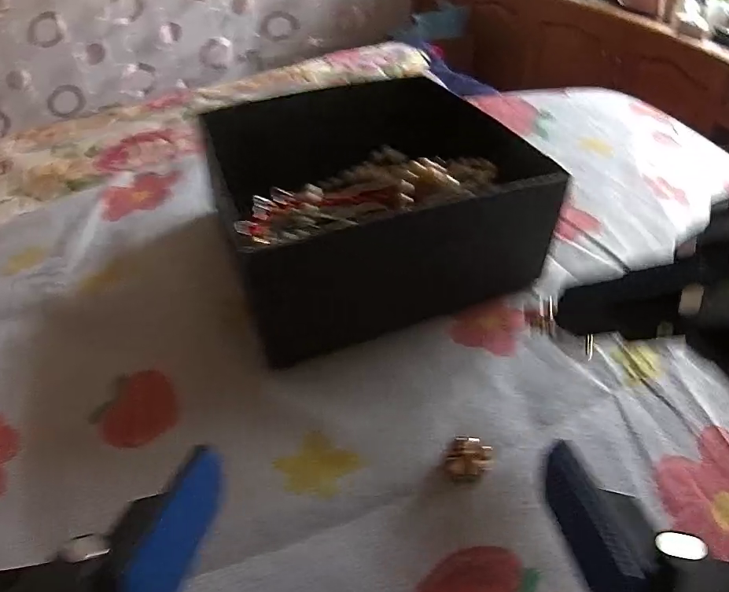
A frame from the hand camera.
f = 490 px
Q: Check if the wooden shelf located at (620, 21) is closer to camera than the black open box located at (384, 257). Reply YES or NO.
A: NO.
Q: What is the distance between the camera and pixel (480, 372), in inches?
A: About 6.8 inches.
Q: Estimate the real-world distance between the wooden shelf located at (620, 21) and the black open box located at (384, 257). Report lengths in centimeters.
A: About 149.1 centimeters.
